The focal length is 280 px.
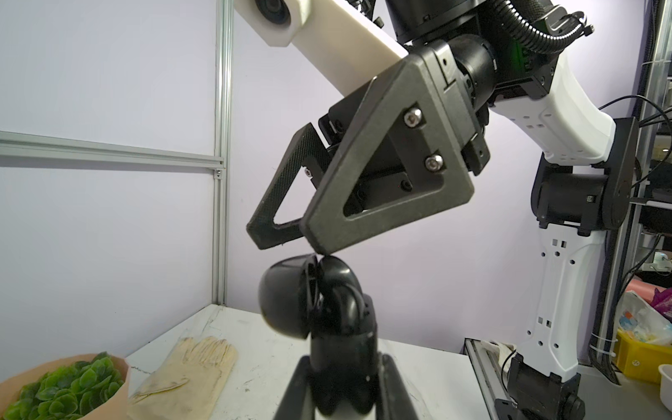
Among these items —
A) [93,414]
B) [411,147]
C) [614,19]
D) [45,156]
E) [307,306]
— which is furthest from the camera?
[614,19]

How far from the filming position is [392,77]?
4.50 inches

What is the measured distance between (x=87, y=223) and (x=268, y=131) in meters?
0.446

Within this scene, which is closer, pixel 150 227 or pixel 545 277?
pixel 545 277

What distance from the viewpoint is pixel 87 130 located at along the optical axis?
507 millimetres

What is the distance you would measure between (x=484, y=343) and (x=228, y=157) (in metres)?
0.842

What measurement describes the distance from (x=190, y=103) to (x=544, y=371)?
0.863 meters

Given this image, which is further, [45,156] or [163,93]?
[163,93]

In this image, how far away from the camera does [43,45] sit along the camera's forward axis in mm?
439

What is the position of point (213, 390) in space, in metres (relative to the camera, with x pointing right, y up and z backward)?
(-0.217, -0.299, -0.512)

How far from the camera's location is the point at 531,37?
185 mm

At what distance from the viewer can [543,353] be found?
0.377 m

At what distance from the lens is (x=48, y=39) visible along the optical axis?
444mm

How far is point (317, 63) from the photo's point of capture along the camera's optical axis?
155 mm

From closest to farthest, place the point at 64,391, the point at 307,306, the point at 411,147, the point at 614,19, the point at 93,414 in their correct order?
the point at 307,306 → the point at 411,147 → the point at 93,414 → the point at 64,391 → the point at 614,19

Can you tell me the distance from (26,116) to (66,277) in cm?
24.6

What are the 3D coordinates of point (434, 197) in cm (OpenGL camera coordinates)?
(4.4, 0.5, -12.4)

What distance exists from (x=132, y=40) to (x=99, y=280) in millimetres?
434

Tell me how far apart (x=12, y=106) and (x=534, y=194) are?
0.737 meters

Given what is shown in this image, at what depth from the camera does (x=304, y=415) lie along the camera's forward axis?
6.8cm

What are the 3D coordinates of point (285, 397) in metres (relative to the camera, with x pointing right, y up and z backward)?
(-0.013, -0.046, -0.075)

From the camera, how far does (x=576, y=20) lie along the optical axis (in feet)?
0.664

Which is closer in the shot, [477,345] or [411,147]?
[411,147]
